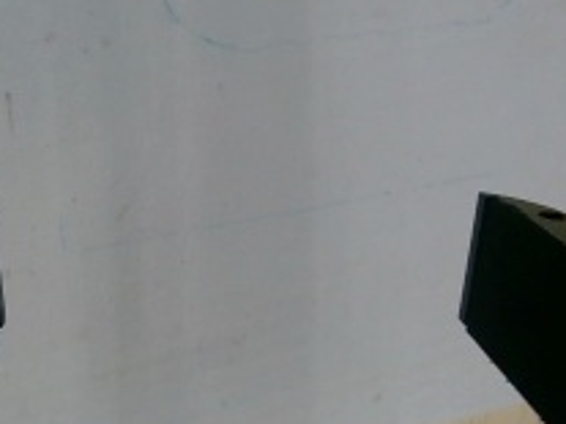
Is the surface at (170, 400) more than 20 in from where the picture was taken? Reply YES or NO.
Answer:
NO
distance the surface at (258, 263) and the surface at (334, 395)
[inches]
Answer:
3.0 in
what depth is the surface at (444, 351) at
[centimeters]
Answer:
31.0 cm
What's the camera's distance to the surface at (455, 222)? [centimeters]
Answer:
30.1 cm
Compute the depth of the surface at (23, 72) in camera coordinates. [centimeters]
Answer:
20.9 cm
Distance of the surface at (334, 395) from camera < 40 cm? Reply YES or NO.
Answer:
YES
